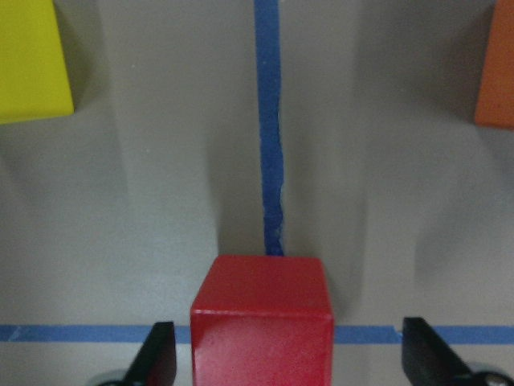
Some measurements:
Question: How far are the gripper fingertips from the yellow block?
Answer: 14.0 centimeters

